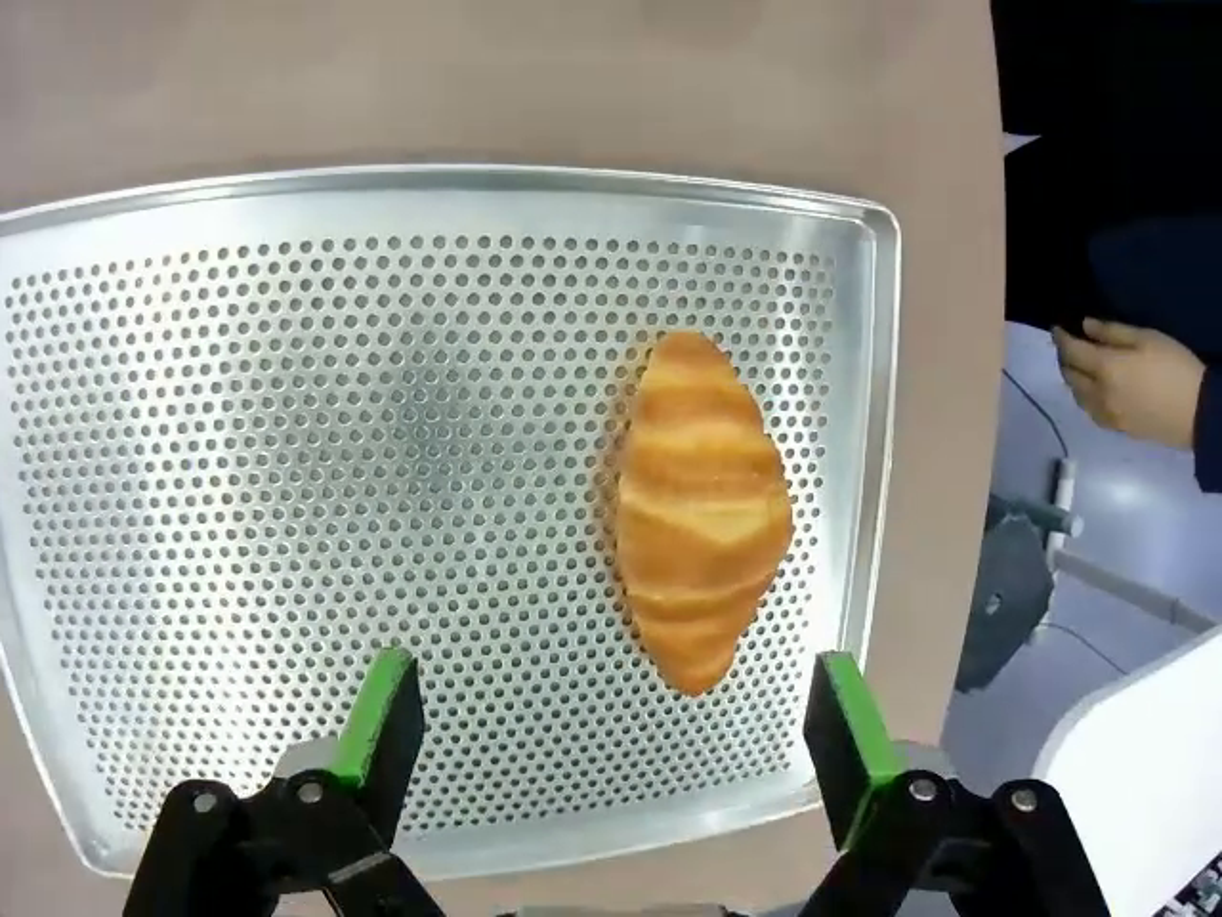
If you stretched a string from the tray at <312, 415> straight to the golden croissant at <701, 514>, how long would it be?
(1) 1.44 metres
(2) 0.67 metres
(3) 0.31 metres
(4) 0.14 metres
-> 4
Does the golden croissant surpass 0.14 metres in width?
(1) Yes
(2) No
-> 2
